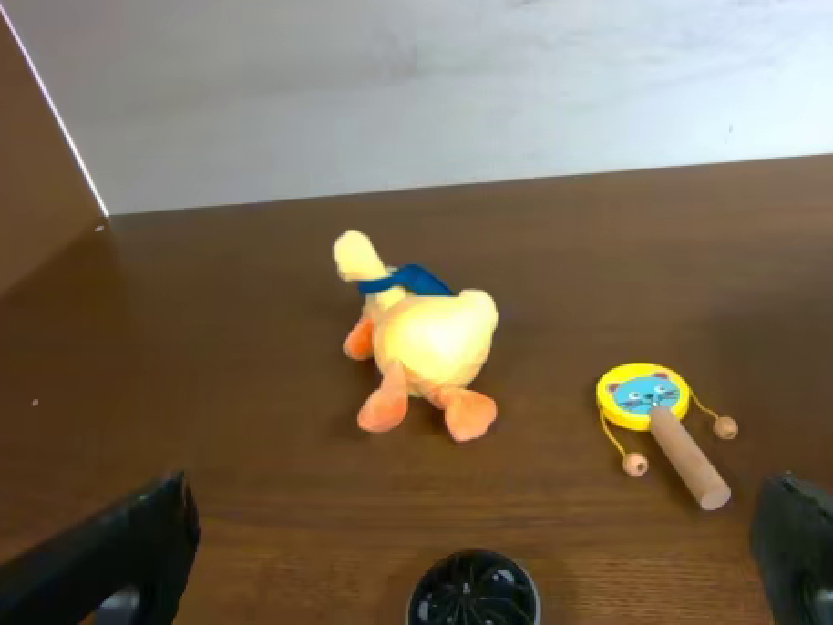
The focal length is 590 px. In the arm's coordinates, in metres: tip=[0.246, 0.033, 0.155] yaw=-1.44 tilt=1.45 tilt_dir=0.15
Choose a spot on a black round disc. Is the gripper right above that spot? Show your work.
Black round disc: at (478, 589)
Where the gripper would land: below the image
Gap right in the image ≈ -0.019 m
Gap up in the image ≈ 0.071 m
Image right, in the arm's axes = (cos(yaw), sin(yaw)) = (cos(-1.44), sin(-1.44)) = (0.130, -0.991)
Image up, in the arm's axes = (-sin(yaw), cos(yaw)) = (0.991, 0.130)
Move = gap right × image right + gap up × image up = -0.019 × (0.130, -0.991) + 0.071 × (0.991, 0.130) = (0.068, 0.028) m
New position = tip + move = (0.246, 0.033) + (0.068, 0.028) = (0.314, 0.061) m
Length of the move = √(0.068² + 0.028²) = 0.074 m
Lined up (within 0.02 m)? 0.074 ≥ 0.02, so no
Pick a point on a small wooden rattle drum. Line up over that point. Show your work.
Small wooden rattle drum: at (644, 394)
Where the gripper would land: below the image
Gap right in the image ≈ 0.073 m
Gap up in the image ≈ 0.183 m
Image right, in the arm's axes = (cos(yaw), sin(yaw)) = (cos(-1.44), sin(-1.44)) = (0.130, -0.991)
Image up, in the arm's axes = (-sin(yaw), cos(yaw)) = (0.991, 0.130)
Move = gap right × image right + gap up × image up = 0.073 × (0.130, -0.991) + 0.183 × (0.991, 0.130) = (0.191, -0.049) m
New position = tip + move = (0.246, 0.033) + (0.191, -0.049) = (0.437, -0.016) m
Length of the move = √(0.191² + (-0.049)²) = 0.197 m
Lined up before moving (within 0.02 m)? 0.197 ≥ 0.02, so no
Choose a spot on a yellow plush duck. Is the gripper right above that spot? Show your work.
Yellow plush duck: at (425, 332)
Where the gripper would land: below the image
Gap right in the image ≈ -0.045 m
Gap up in the image ≈ 0.209 m
Image right, in the arm's axes = (cos(yaw), sin(yaw)) = (cos(-1.44), sin(-1.44)) = (0.130, -0.991)
Image up, in the arm's axes = (-sin(yaw), cos(yaw)) = (0.991, 0.130)
Move = gap right × image right + gap up × image up = -0.045 × (0.130, -0.991) + 0.209 × (0.991, 0.130) = (0.201, 0.072) m
New position = tip + move = (0.246, 0.033) + (0.201, 0.072) = (0.447, 0.105) m
Length of the move = √(0.201² + 0.072²) = 0.214 m
Lined up (within 0.02 m)? 0.214 ≥ 0.02, so no
